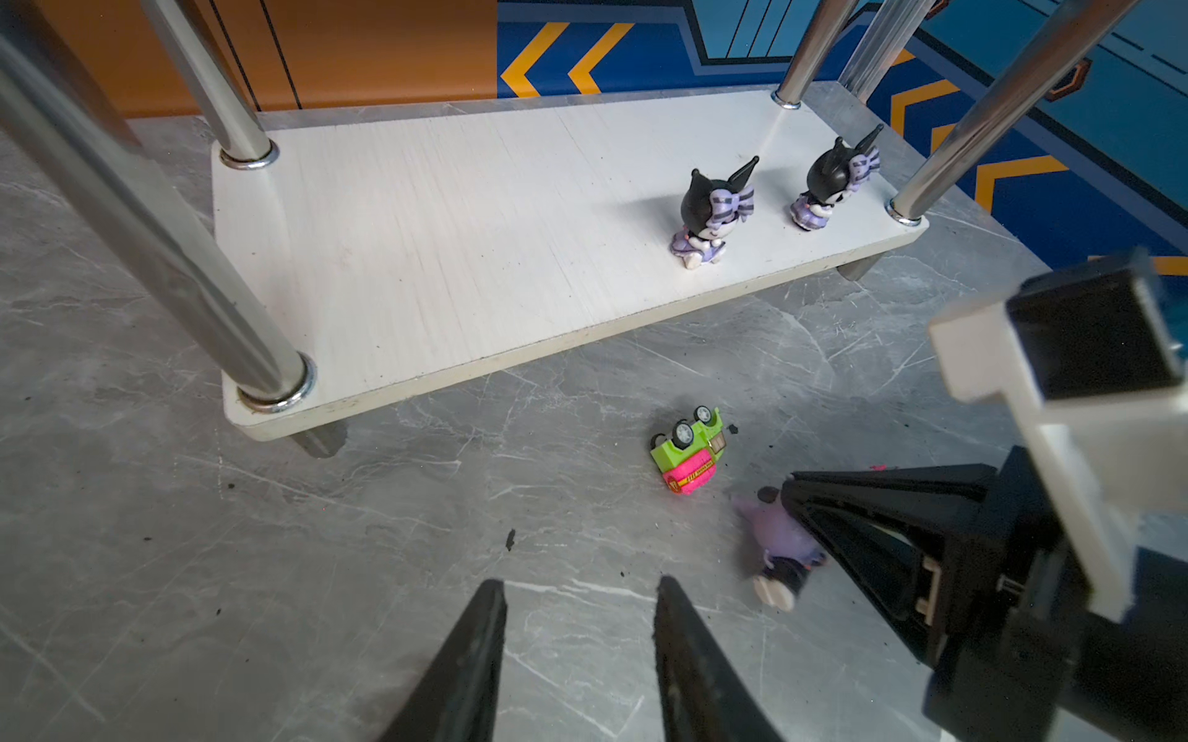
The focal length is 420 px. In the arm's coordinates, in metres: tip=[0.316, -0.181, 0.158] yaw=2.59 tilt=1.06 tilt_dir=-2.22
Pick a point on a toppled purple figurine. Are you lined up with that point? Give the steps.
Toppled purple figurine: pixel (719, 202)
Where the gripper would land, going straight down: (524, 636)
Offset right in the picture ≈ 0.087 m
Offset up in the picture ≈ 0.189 m
Picture right, in the arm's axes = (cos(yaw), sin(yaw)) = (cos(2.59), sin(2.59)) = (-0.852, 0.524)
Picture up, in the arm's axes = (-sin(yaw), cos(yaw)) = (-0.524, -0.852)
Move = offset right × picture right + offset up × picture up = 0.087 × (-0.852, 0.524) + 0.189 × (-0.524, -0.852) = (-0.173, -0.115) m
Target = tip + move = (0.316, -0.181) + (-0.173, -0.115) = (0.143, -0.296) m
Distance to move = √((-0.173)² + (-0.115)²) = 0.208 m
Lined up (within 0.02 m)? 0.208 ≥ 0.02, so no
